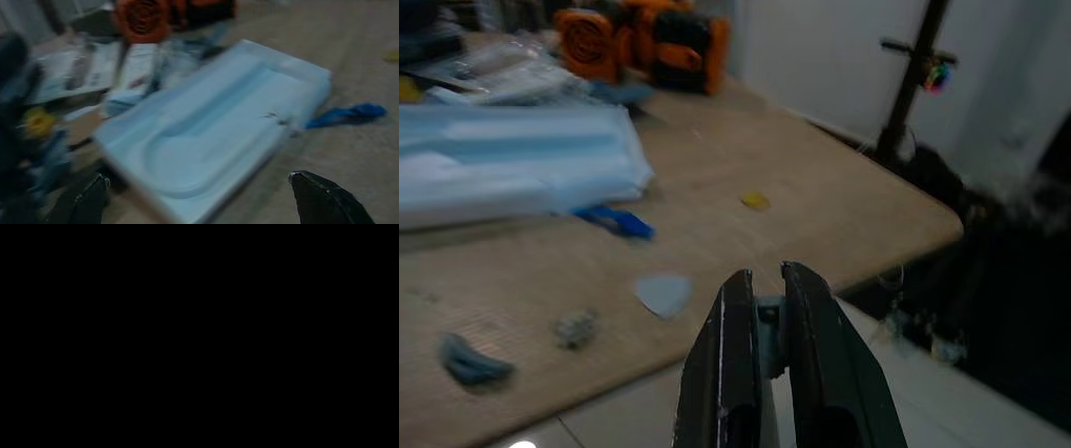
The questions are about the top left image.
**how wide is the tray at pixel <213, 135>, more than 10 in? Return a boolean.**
False

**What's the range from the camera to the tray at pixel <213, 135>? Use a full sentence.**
Along the camera's viewing axis, the tray at pixel <213, 135> is 25.6 cm out.

